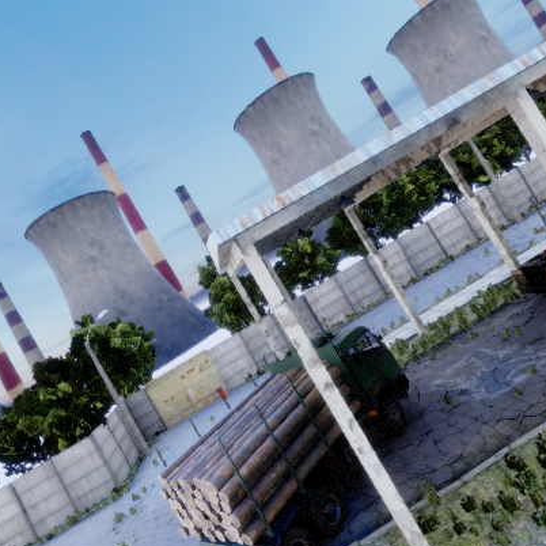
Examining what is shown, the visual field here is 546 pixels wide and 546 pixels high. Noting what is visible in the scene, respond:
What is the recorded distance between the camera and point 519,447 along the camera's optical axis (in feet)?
38.7

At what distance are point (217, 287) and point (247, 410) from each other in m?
30.0

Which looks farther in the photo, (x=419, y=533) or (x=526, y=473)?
(x=526, y=473)

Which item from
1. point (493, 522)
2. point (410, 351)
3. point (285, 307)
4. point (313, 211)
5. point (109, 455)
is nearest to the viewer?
point (285, 307)

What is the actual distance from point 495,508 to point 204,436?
7.64 meters

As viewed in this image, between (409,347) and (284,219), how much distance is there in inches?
635

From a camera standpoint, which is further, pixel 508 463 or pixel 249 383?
pixel 249 383

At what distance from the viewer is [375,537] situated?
11.2 m

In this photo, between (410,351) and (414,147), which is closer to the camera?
(414,147)

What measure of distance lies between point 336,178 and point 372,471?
20.0 ft

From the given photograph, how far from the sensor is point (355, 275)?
120ft

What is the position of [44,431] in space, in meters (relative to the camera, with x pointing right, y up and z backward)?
(-16.01, -11.01, -29.19)

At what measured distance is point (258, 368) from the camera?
3534 centimetres

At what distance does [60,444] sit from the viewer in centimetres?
2683

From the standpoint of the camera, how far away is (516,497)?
9.85m

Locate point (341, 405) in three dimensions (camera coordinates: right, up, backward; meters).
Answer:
(1.38, -2.74, -9.31)

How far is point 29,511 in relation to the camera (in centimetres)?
2497

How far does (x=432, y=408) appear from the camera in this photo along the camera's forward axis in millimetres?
15923

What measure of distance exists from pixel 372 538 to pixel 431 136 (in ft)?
31.6

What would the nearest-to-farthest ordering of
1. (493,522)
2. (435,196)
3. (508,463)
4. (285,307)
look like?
(285,307)
(493,522)
(508,463)
(435,196)

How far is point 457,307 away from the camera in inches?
939

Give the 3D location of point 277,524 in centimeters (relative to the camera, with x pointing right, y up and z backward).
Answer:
(7, -631, -1116)

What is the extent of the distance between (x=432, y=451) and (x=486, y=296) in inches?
500
